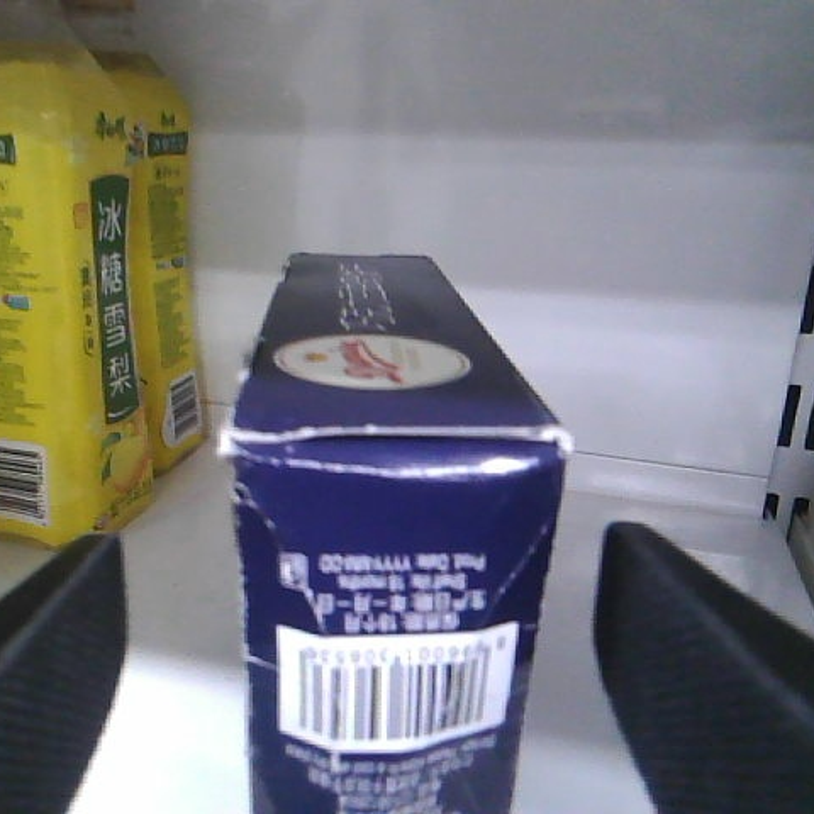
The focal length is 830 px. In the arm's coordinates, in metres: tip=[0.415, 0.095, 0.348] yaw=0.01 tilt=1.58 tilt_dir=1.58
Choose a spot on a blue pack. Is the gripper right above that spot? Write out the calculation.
Blue pack: pixel (395, 453)
Going straight down, the gripper lands at: (359, 591)
Error right in the picture: about 0.004 m
Error up in the picture: about -0.011 m, ignoring height (the point only appears above the landing spot because of the viewpoint)
Picture right, in the arm's axes = (cos(yaw), sin(yaw)) = (cos(0.01), sin(0.01)) = (1.000, 0.010)
Picture up, in the arm's axes = (-sin(yaw), cos(yaw)) = (-0.010, 1.000)
Move = error right * picture right + error up * picture up = 0.004 * (1.000, 0.010) + (-0.011) * (-0.010, 1.000) = (0.004, -0.011) m
Goal = tip + move = (0.415, 0.095) + (0.004, -0.011) = (0.419, 0.084) m
Distance to move = sqrt(0.004^2 + (-0.011)^2) = 0.012 m
Lined up (within 0.02 m)? 0.012 < 0.02, so yes
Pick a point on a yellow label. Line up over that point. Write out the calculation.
Yellow label: pixel (29, 131)
Going straight down, the gripper lands at: (359, 591)
Error right in the picture: about -0.104 m
Error up in the picture: about 0.182 m
Picture right, in the arm's axes = (cos(yaw), sin(yaw)) = (cos(0.01), sin(0.01)) = (1.000, 0.010)
Picture up, in the arm's axes = (-sin(yaw), cos(yaw)) = (-0.010, 1.000)
Move = error right * picture right + error up * picture up = -0.104 * (1.000, 0.010) + 0.182 * (-0.010, 1.000) = (-0.106, 0.181) m
Goal = tip + move = (0.415, 0.095) + (-0.106, 0.181) = (0.309, 0.276) m
Distance to move = sqrt((-0.106)^2 + 0.181^2) = 0.210 m
Already lined up (within 0.02 m)? 0.210 >= 0.02, so no
